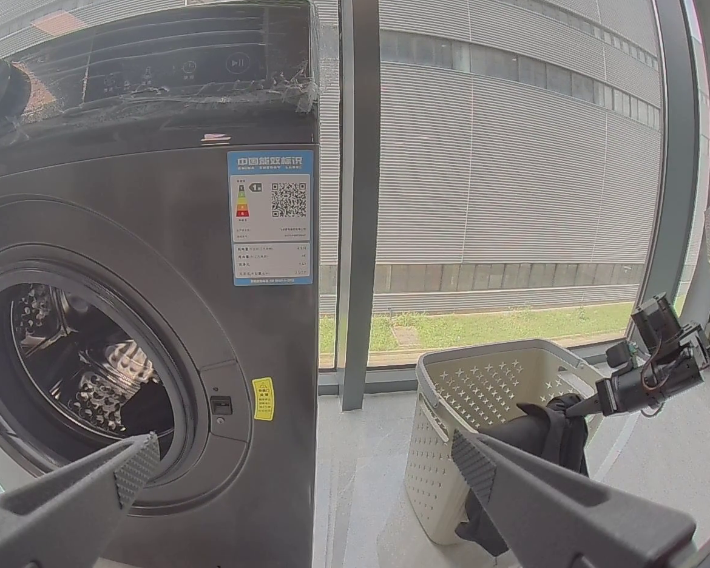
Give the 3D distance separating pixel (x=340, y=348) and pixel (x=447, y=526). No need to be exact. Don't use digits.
Fifty-six centimetres
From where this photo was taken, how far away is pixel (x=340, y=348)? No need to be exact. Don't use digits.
Ninety-five centimetres
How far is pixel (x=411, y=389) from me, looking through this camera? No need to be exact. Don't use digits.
One hundred seven centimetres
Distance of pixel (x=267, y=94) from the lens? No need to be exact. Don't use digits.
Twenty centimetres
